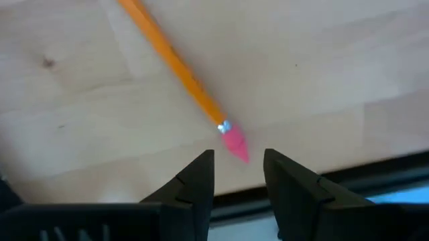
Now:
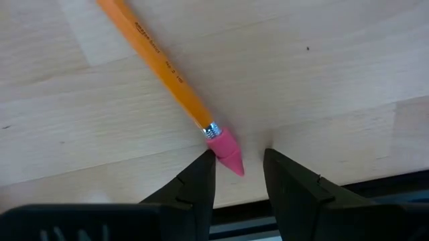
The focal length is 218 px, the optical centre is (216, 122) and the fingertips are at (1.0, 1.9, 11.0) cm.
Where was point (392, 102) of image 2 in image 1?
[360, 104]
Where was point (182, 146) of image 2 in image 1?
[201, 139]
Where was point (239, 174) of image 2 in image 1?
[245, 161]
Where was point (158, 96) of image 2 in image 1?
[184, 102]
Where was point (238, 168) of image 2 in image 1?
[244, 156]
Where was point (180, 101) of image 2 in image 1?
[202, 105]
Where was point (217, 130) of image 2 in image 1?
[228, 126]
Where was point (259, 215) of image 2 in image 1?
[257, 199]
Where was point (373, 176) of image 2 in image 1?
[352, 163]
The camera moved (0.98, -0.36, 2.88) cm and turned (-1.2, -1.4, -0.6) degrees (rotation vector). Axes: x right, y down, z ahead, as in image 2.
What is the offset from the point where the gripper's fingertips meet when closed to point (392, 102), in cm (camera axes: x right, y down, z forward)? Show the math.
Match in image 1: (360, 104)
Lens distortion: small
Without the rotation = (360, 104) rotated by (1.2, 1.4, 0.6) degrees = (368, 101)
Shift in x = 368 − 392 = -24 px
Pixels from centre = 368 − 216 = 152 px
Depth = (focal length × move right − pixels from centre × move ahead) / shift = (218 × 0.98 − 152 × 2.88) / (-24) = (213.64 − 437.76) / (-24) = -224.12 / (-24) = 9.3 cm
Right of the camera ≈ 7.7 cm
Down from the camera ≈ -0.9 cm
From the fingertips = (right, down, depth) − fingertips = (7.7, -0.9, 9.3) − (1.0, 1.9, 11.0) = (6.7, -2.8, -1.7) cm
If I closed now, would that point be between the fingertips? no
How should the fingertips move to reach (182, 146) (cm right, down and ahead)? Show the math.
Match in image 1: (201, 139)
Lens distortion: small
Without the rotation = (201, 139) rotated by (1.2, 1.4, 0.6) degrees = (206, 134)
Shift in x = 206 − 182 = 24 px
Pixels from centre = 206 − 216 = -10 px
Depth = (focal length × move right − pixels from centre × move ahead) / shift = (218 × 0.98 − (-10) × 2.88) / 24 = (213.64 − (-28.8)) / 24 = 242.44 / 24 = 10.1 cm
Right of the camera = (x − centre x) × depth / focal length = (182 − 216) × 10.1 / 218 = -1.6 cm
Down from the camera = (y − centre y) × depth / focal length = (146 − 122) × 10.1 / 218 = 1.1 cm
From the fingertips = (right, down, depth) − fingertips = (-1.6, 1.1, 10.1) − (1.0, 1.9, 11.0) = (-2.6, -0.8, -0.9) cm
If I closed now, would that point be between the fingertips? maybe
